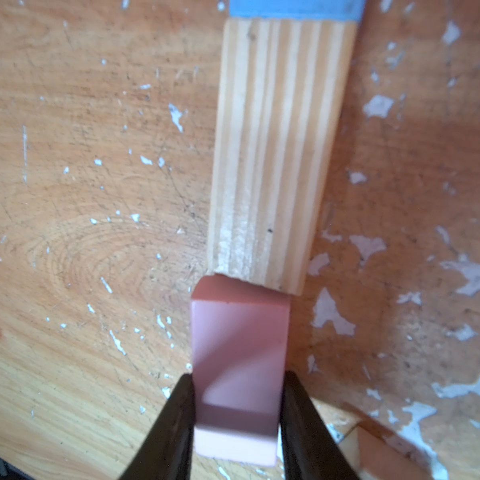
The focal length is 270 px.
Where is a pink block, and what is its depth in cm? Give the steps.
Pixel: (241, 314)
Opposite edges: (192, 365), (283, 373)
Size in the image = √((283 - 192)² + (373 - 365)²) = 91 px
Actual size ≈ 2.8 cm
Distance = focal length × actual size / size in the image = 270 × 2.8 / 91 = 8.3 cm
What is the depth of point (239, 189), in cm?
7.2
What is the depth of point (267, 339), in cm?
7.9
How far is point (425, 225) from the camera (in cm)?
7.4
